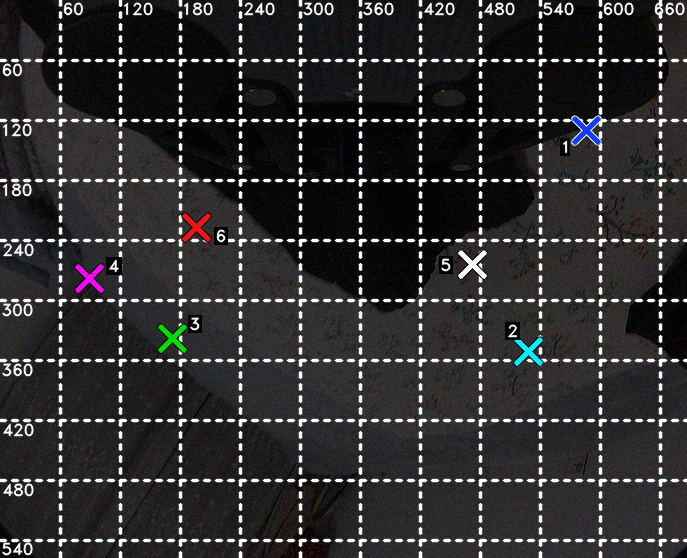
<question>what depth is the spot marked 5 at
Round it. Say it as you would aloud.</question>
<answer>twenty-four centimetres</answer>
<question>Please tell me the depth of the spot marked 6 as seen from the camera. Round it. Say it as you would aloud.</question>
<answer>thirty-six centimetres</answer>
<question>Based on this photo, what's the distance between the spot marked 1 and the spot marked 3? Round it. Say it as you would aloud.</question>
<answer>one hundred centimetres</answer>
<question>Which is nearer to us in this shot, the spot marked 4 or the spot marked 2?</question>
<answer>the spot marked 2</answer>
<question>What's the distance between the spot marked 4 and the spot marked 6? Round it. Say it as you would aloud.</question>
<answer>one hundred eighteen centimetres</answer>
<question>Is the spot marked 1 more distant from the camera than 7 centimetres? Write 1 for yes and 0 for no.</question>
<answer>1</answer>
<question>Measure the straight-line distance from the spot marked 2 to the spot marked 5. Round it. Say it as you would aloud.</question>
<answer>twelve centimetres</answer>
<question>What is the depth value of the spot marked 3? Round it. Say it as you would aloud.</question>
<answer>eighty-two centimetres</answer>
